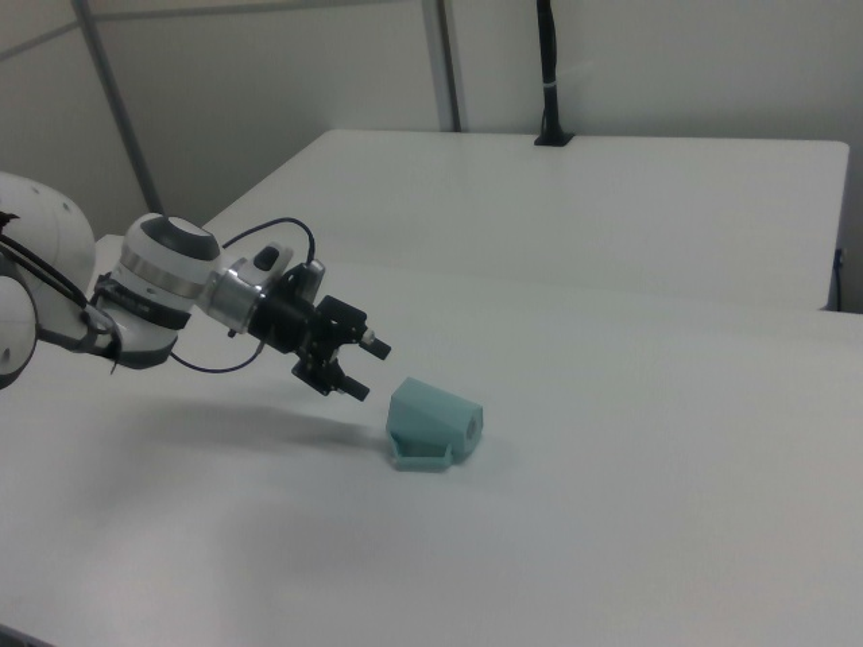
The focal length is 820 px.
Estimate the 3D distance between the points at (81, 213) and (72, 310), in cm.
9.8
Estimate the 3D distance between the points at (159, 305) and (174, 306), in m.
0.017
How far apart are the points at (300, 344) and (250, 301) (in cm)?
8.7
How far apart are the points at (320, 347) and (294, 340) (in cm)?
3.6
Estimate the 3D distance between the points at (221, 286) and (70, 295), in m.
0.265
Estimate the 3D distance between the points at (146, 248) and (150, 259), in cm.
1.4
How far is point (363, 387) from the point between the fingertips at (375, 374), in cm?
4.4
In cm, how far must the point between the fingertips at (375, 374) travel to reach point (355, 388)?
4.6
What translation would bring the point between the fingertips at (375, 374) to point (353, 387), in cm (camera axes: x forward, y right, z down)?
2.9, -3.0, 1.9
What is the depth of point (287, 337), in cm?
101.4
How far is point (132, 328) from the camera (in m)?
0.922
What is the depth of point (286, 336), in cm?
101.3
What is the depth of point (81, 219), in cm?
73.4
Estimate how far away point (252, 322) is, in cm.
102.6
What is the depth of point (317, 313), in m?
0.995
